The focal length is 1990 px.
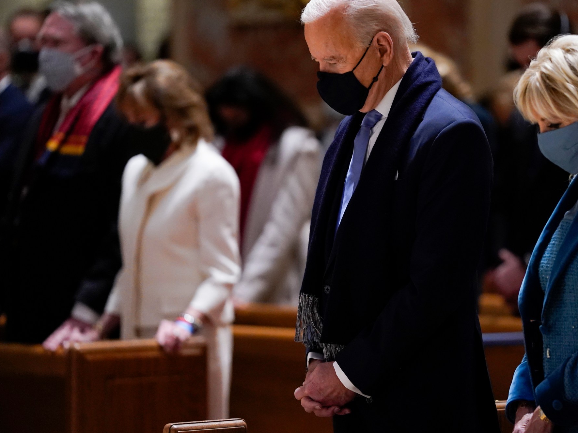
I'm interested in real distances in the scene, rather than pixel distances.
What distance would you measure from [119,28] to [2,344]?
1764cm

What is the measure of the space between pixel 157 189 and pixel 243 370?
44.7 inches

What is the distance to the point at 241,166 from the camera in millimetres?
10493

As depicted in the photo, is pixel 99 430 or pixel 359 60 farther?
pixel 99 430

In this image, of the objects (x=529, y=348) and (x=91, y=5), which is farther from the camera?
(x=91, y=5)

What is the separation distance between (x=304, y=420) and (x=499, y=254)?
2.04 meters

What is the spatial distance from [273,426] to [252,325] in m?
1.13

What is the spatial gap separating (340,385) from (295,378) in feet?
11.2

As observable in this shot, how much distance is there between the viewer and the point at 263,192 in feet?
34.5

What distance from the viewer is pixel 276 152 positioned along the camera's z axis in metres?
10.6

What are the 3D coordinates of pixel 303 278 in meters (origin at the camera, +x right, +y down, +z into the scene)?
(0.04, 0.16, 5.05)

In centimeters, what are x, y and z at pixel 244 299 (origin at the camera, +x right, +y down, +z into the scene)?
(-22, 42, 1013)

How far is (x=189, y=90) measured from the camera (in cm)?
770

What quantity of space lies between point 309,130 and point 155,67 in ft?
10.8

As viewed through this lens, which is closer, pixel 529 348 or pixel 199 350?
pixel 529 348

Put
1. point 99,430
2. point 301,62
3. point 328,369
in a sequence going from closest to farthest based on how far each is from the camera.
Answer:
point 328,369 → point 99,430 → point 301,62

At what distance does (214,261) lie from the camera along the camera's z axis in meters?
7.39

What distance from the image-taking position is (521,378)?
4.85 m

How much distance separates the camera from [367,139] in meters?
4.91

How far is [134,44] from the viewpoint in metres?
25.9

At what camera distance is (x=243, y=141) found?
35.2ft

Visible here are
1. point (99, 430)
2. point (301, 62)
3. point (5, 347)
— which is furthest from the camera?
point (301, 62)

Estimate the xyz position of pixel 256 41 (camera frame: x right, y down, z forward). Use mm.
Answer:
(-286, -1550, 17602)
